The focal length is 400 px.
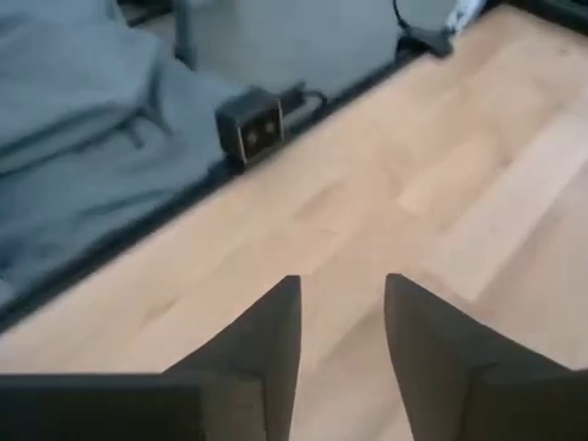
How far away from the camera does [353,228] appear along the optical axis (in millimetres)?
299

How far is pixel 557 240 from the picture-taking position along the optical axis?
29.2 centimetres

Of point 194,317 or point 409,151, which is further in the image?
point 409,151

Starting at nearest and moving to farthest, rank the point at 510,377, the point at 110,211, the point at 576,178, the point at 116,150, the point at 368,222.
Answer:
the point at 510,377 → the point at 368,222 → the point at 576,178 → the point at 110,211 → the point at 116,150

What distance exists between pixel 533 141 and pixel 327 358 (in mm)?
280

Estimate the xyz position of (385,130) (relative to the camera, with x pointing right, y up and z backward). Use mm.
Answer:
(84, 83, -365)

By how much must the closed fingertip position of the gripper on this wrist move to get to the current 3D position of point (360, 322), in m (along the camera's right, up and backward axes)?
(0.028, -0.046, -0.146)

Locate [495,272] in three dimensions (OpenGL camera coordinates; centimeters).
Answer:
(14.3, -3.7, -27.6)

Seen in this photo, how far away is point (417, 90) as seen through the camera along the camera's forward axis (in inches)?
15.87

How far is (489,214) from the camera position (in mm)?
306

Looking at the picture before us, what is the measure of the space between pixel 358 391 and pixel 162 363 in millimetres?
118

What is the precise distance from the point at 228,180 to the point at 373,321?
158mm

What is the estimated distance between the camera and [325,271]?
27.7cm

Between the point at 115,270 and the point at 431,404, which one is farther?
the point at 115,270

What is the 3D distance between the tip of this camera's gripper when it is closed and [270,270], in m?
0.173

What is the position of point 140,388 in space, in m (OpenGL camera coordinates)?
(-0.013, -0.015, -0.035)

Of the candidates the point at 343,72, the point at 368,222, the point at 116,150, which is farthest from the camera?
the point at 116,150

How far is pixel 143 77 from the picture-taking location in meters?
0.571

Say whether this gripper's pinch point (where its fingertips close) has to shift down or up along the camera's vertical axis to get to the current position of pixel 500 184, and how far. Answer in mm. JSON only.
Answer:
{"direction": "up", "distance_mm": 50}

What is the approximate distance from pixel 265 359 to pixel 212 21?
7.818 feet

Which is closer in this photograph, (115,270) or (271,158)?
(115,270)

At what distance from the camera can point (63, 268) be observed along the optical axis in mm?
273

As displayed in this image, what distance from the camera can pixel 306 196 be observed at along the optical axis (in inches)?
12.49

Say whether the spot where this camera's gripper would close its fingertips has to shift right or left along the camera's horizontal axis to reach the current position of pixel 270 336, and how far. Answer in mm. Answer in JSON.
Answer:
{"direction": "left", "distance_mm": 19}

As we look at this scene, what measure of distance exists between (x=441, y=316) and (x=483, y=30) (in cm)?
51.3

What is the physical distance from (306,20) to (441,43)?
1.925 m

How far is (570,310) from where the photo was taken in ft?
0.849
